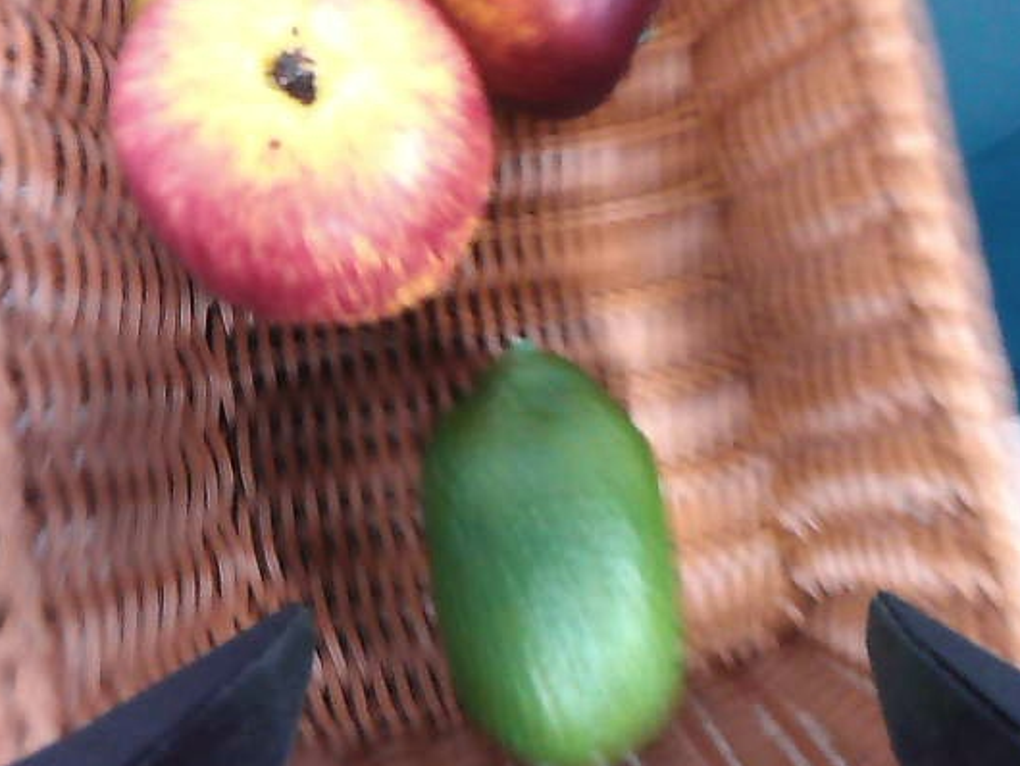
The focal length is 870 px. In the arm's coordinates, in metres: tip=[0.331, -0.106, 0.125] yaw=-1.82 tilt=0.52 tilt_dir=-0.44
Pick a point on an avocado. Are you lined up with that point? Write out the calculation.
Avocado: at (551, 562)
Where the gripper would land: (576, 603)
Gap right in the picture: about -0.004 m
Gap up in the picture: about 0.008 m
Picture right, in the arm's axes = (cos(yaw), sin(yaw)) = (cos(-1.82), sin(-1.82)) = (-0.247, -0.969)
Picture up, in the arm's axes = (-sin(yaw), cos(yaw)) = (0.969, -0.247)
Move = gap right * picture right + gap up * picture up = -0.004 * (-0.247, -0.969) + 0.008 * (0.969, -0.247) = (0.009, 0.002) m
New position = tip + move = (0.331, -0.106) + (0.009, 0.002) = (0.340, -0.104) m
Distance to move = sqrt(0.009^2 + 0.002^2) = 0.009 m
Lined up (within 0.02 m)? 0.009 < 0.02, so yes
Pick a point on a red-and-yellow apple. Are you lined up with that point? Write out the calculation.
Red-and-yellow apple: at (301, 133)
Where the gripper would land: (576, 603)
Gap right in the picture: about -0.049 m
Gap up in the picture: about 0.082 m
Picture right, in the arm's axes = (cos(yaw), sin(yaw)) = (cos(-1.82), sin(-1.82)) = (-0.247, -0.969)
Picture up, in the arm's axes = (-sin(yaw), cos(yaw)) = (0.969, -0.247)
Move = gap right * picture right + gap up * picture up = -0.049 * (-0.247, -0.969) + 0.082 * (0.969, -0.247) = (0.092, 0.027) m
New position = tip + move = (0.331, -0.106) + (0.092, 0.027) = (0.423, -0.079) m
Distance to move = sqrt(0.092^2 + 0.027^2) = 0.096 m
Lined up (within 0.02 m)? 0.096 >= 0.02, so no
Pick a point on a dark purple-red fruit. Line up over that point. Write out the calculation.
Dark purple-red fruit: at (543, 16)
Where the gripper would land: (576, 603)
Gap right in the picture: about -0.006 m
Gap up in the picture: about 0.118 m
Picture right, in the arm's axes = (cos(yaw), sin(yaw)) = (cos(-1.82), sin(-1.82)) = (-0.247, -0.969)
Picture up, in the arm's axes = (-sin(yaw), cos(yaw)) = (0.969, -0.247)
Move = gap right * picture right + gap up * picture up = -0.006 * (-0.247, -0.969) + 0.118 * (0.969, -0.247) = (0.116, -0.023) m
New position = tip + move = (0.331, -0.106) + (0.116, -0.023) = (0.447, -0.129) m
Distance to move = sqrt(0.116^2 + (-0.023)^2) = 0.118 m
Already lined up (within 0.02 m)? 0.118 >= 0.02, so no
